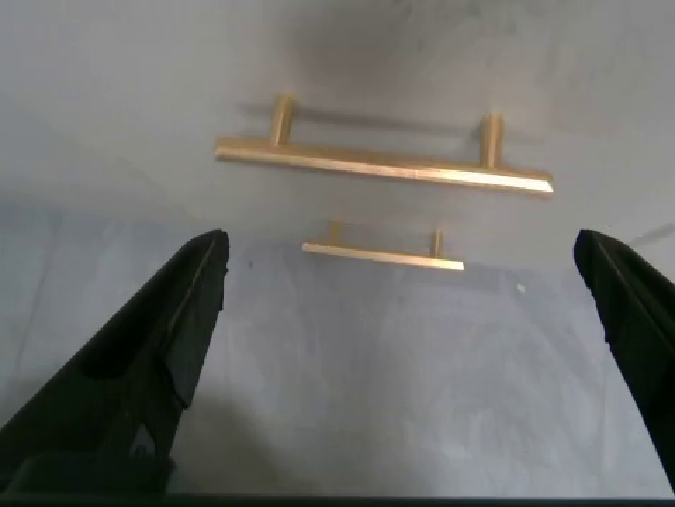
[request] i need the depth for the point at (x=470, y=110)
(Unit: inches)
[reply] 7.8
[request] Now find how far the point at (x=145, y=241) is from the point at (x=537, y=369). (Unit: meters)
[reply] 0.549
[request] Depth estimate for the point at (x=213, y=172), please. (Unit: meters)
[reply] 0.328
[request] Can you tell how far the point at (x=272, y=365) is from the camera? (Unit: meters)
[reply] 0.596
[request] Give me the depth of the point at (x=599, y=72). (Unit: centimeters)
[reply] 16.0
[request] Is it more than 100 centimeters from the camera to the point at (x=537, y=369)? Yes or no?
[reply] No.
